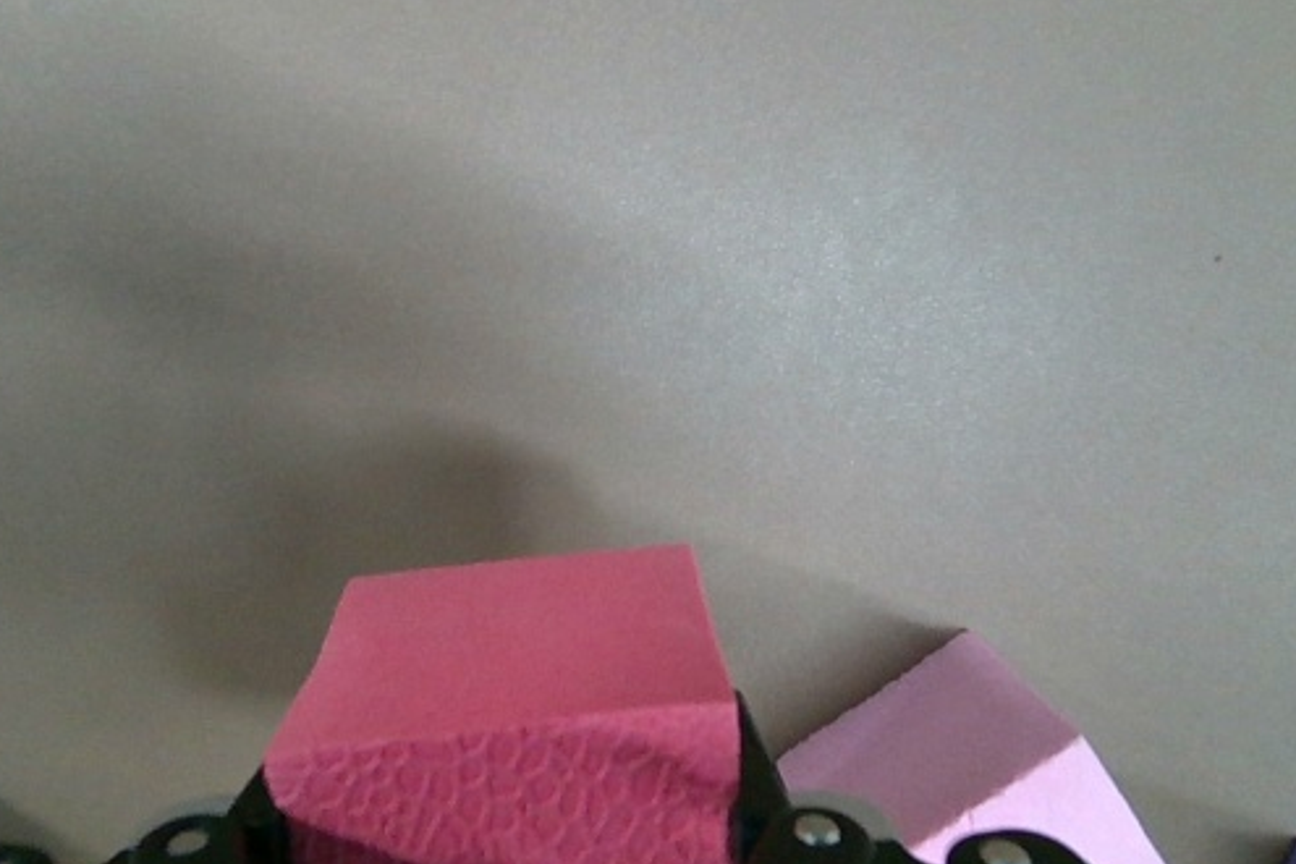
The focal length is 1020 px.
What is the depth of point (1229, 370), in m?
0.246
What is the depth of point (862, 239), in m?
0.240
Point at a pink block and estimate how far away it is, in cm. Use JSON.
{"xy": [504, 755], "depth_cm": 12.4}
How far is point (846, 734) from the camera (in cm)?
24.4
